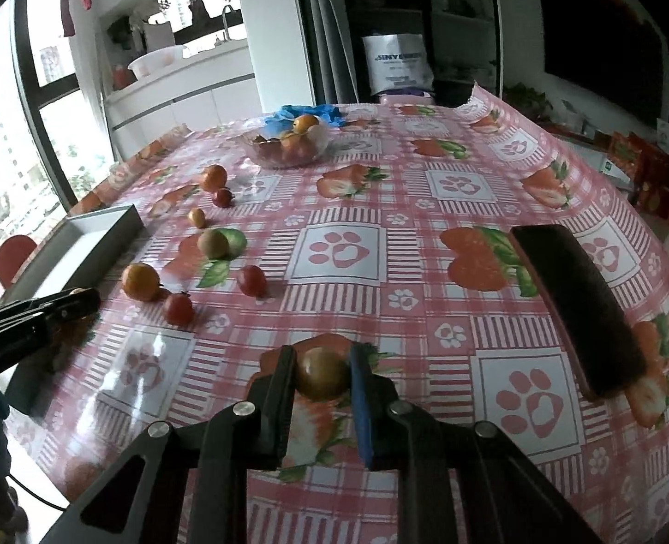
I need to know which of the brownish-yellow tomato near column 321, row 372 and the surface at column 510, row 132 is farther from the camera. The surface at column 510, row 132.
